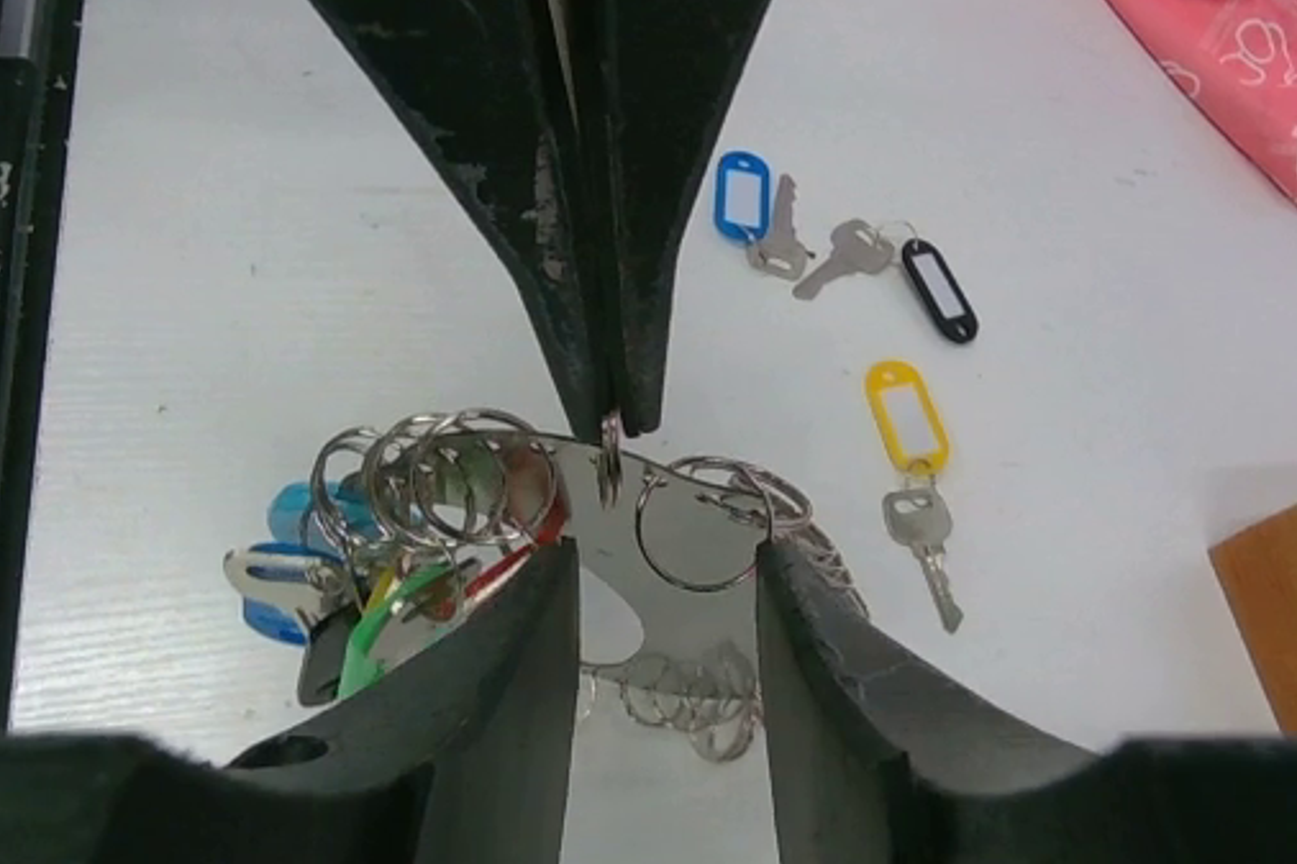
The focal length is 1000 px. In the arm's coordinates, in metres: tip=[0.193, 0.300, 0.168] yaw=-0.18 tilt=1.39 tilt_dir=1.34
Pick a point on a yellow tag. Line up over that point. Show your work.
Yellow tag: pixel (906, 416)
Going straight down, the gripper lands at: (632, 610)
Error right in the image ~ 0.134 m
Error up in the image ~ 0.131 m
Image right, in the arm's axes = (cos(yaw), sin(yaw)) = (cos(-0.18), sin(-0.18)) = (0.984, -0.179)
Image up, in the arm's axes = (-sin(yaw), cos(yaw)) = (0.179, 0.984)
Move = error right * image right + error up * image up = 0.134 * (0.984, -0.179) + 0.131 * (0.179, 0.984) = (0.155, 0.105) m
Target = tip + move = (0.193, 0.300) + (0.155, 0.105) = (0.348, 0.405) m
Distance to move = sqrt(0.155**2 + 0.105**2) = 0.187 m
Lined up to begin with (within 0.02 m)? 0.187 >= 0.02, so no
